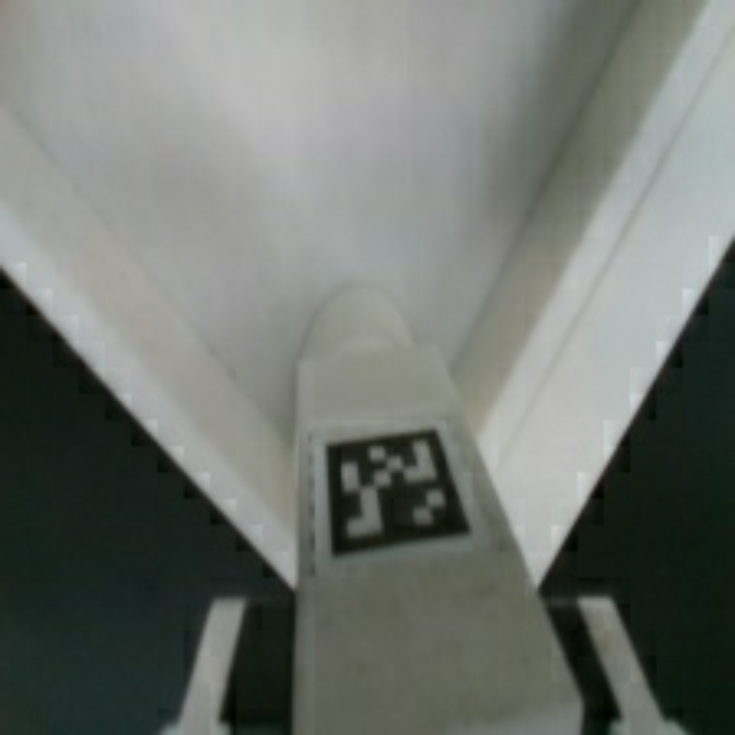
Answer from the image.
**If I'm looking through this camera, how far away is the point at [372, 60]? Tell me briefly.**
In camera coordinates, the point at [372, 60] has a depth of 12.8 cm.

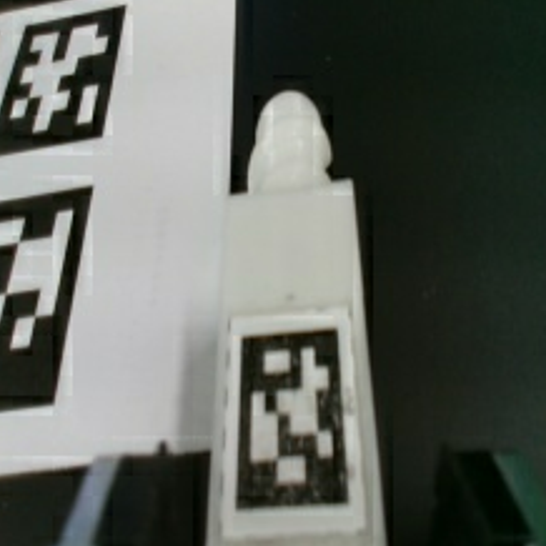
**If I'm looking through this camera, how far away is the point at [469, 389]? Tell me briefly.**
In camera coordinates, the point at [469, 389] has a depth of 10.4 cm.

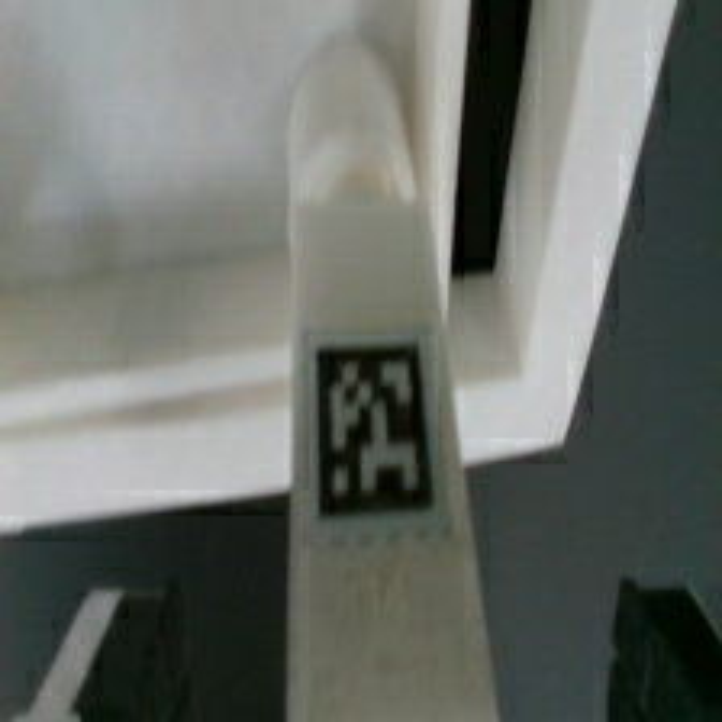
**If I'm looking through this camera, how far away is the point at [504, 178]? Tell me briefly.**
In camera coordinates, the point at [504, 178] has a depth of 16.0 cm.

